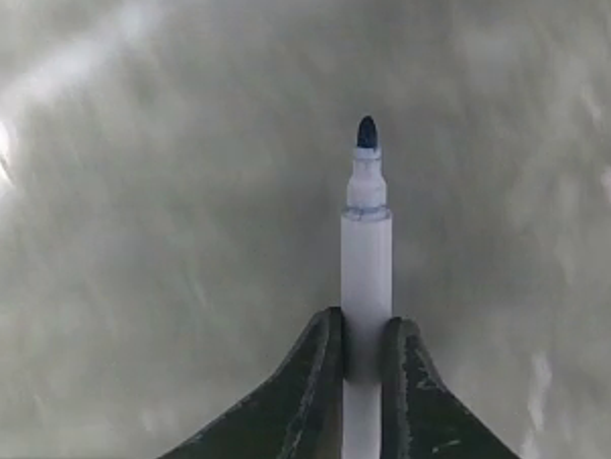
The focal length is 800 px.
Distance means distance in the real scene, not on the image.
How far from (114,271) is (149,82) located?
0.04 m

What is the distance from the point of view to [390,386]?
0.349 ft

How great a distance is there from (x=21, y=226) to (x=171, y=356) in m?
0.04

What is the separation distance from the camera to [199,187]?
0.15 meters

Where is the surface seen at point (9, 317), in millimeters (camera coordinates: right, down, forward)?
(-53, 16, 151)

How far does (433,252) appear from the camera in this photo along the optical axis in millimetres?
160

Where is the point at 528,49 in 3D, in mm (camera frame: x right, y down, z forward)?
(42, -34, 146)

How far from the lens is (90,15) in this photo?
0.13 metres

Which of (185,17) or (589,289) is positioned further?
(589,289)

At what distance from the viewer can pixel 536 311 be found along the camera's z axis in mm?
170

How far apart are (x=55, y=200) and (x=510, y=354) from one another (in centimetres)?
9.9

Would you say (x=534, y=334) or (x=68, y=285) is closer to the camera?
(x=68, y=285)

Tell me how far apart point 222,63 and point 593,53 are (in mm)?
70

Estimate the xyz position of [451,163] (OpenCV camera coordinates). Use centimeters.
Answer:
(2.9, -1.3, 15.3)

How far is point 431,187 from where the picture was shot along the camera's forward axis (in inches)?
6.06

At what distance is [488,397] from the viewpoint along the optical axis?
0.18 metres

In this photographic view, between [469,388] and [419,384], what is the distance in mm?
74

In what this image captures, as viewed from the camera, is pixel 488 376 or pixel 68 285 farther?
pixel 488 376

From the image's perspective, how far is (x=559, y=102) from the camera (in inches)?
5.95

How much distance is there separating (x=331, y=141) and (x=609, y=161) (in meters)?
0.06

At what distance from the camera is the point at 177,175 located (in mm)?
145
